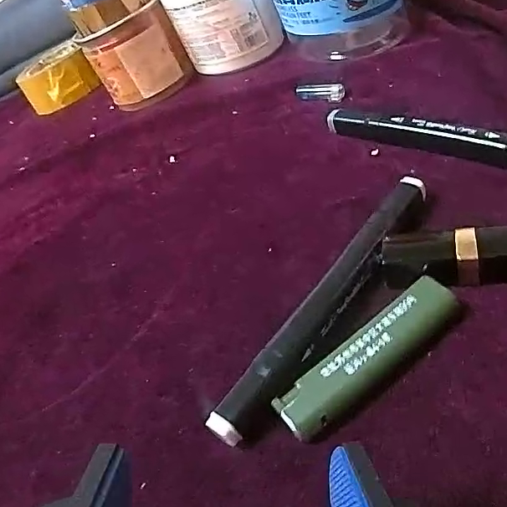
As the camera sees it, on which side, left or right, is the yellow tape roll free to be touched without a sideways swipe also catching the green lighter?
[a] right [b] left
b
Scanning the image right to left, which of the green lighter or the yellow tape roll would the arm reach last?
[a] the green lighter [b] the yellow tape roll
b
